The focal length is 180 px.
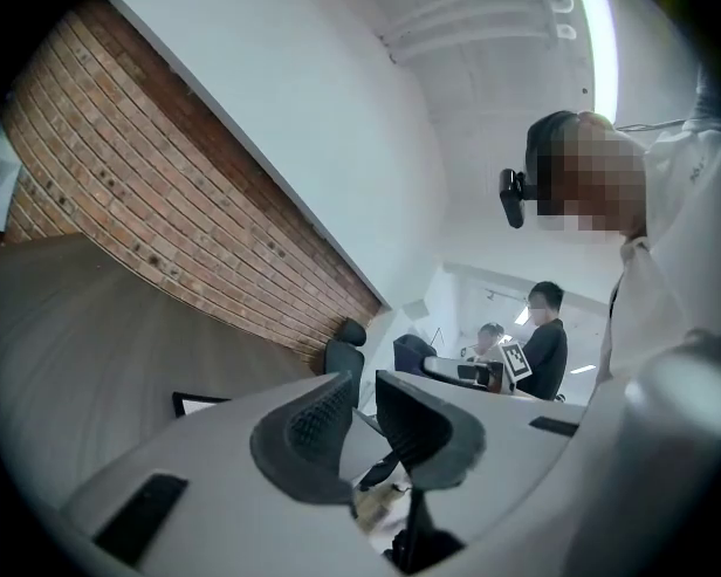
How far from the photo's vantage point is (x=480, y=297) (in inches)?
133.85

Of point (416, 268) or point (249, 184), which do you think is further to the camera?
point (416, 268)

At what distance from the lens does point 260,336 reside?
2.912 ft

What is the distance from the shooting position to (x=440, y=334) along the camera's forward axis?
2.636 metres

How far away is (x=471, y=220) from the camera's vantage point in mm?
1758

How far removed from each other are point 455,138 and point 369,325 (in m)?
2.147

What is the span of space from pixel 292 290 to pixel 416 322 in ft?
4.975

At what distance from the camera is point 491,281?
147.1cm

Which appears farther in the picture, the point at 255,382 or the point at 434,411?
the point at 255,382

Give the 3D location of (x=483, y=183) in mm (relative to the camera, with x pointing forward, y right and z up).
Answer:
(1625, 1434, 1223)

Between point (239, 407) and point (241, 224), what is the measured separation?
2.803 feet

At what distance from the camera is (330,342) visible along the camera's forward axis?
113.8 centimetres

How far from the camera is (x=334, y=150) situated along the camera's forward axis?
746 mm

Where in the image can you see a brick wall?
[158,225]

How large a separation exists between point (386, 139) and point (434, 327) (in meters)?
2.460

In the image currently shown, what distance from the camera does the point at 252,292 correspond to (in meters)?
0.800

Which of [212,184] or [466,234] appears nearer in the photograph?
[212,184]

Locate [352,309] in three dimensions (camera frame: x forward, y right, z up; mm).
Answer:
(1420, -61, -171)
